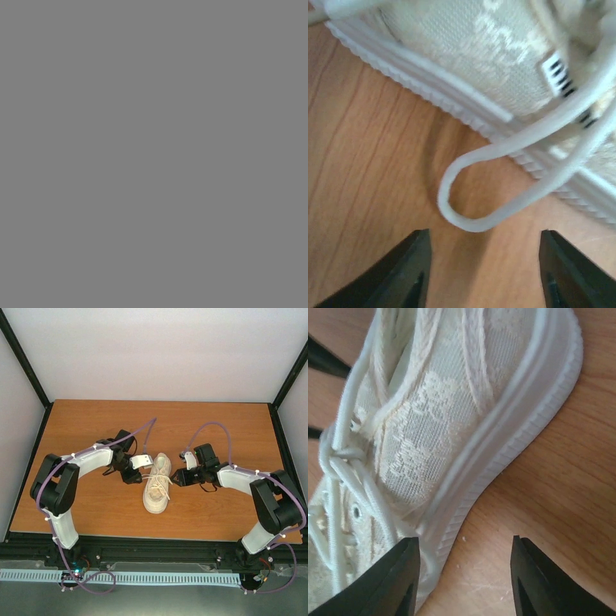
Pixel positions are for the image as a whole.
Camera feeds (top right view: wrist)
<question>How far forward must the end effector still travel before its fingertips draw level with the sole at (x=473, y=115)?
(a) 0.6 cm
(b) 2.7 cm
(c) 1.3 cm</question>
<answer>(b) 2.7 cm</answer>
